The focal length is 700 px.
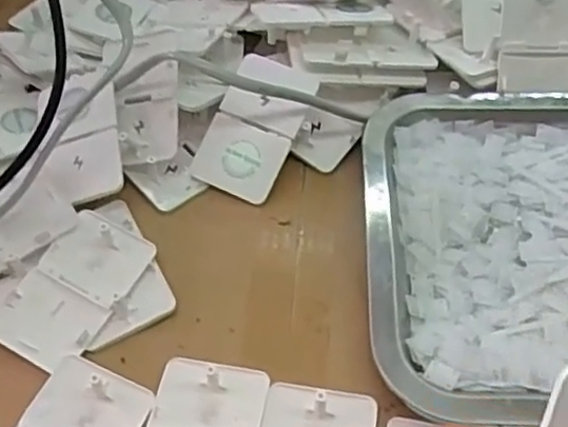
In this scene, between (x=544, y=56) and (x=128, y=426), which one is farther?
(x=544, y=56)

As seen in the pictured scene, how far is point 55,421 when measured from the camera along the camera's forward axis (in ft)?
1.086

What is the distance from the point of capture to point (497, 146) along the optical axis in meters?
0.430

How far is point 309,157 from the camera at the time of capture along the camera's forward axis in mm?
438

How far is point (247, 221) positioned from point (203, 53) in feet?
0.380

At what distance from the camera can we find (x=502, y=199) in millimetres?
403

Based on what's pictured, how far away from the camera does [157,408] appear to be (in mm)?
335

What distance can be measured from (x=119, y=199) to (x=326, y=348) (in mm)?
154

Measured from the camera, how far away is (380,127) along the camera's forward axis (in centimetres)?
42.8

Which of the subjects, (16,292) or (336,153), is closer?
(16,292)

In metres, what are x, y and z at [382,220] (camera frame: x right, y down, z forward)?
(0.054, 0.004, 0.384)

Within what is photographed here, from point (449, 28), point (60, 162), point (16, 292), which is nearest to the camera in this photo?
point (16, 292)

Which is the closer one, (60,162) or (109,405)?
(109,405)

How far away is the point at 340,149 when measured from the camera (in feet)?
1.449

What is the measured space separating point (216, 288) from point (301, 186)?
89 mm

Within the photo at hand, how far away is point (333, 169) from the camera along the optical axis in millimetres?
436

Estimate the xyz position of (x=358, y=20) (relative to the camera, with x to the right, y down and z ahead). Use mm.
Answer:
(48, -124, 447)

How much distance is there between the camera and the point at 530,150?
1.396ft

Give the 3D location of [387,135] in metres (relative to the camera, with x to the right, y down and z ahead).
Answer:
(0.063, -0.047, 0.425)

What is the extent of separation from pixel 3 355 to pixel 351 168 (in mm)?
225

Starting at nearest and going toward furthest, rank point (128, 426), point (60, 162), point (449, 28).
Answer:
point (128, 426) < point (60, 162) < point (449, 28)

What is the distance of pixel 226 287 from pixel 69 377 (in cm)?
9.3

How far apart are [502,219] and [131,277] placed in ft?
0.688
